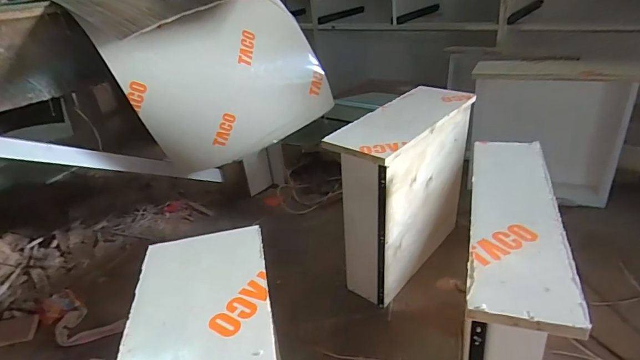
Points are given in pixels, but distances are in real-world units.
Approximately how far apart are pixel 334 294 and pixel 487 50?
129.4 centimetres

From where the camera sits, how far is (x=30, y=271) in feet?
4.330

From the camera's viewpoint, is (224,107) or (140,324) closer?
(140,324)

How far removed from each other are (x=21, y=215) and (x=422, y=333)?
203.1cm

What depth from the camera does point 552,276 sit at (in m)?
0.483

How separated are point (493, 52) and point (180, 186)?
1.602 m

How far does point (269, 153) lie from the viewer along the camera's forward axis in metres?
1.674

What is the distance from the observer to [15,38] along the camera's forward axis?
99.0cm

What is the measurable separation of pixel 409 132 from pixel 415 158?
74 mm

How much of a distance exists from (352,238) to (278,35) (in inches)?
29.27

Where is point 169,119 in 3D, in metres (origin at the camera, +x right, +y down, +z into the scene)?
(-0.450, -0.180, 1.166)

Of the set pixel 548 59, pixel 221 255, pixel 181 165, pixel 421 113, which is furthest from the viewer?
pixel 548 59

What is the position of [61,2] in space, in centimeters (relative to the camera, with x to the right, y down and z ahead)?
(-68.4, -47.0, 102.9)

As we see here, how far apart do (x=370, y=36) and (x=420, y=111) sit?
1.574 meters

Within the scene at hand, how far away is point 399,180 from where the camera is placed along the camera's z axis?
914 millimetres

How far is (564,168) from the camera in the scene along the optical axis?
4.861 ft

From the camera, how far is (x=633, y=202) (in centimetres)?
132.9

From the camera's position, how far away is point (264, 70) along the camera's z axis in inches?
51.15

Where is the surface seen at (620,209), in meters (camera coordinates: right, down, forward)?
(1.038, 0.102, 1.342)

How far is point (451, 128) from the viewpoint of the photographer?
1069 millimetres

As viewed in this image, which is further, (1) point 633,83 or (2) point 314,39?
(2) point 314,39

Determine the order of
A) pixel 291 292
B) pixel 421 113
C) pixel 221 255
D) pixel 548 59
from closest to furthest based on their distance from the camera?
1. pixel 221 255
2. pixel 421 113
3. pixel 291 292
4. pixel 548 59

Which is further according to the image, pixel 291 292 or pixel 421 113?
pixel 291 292
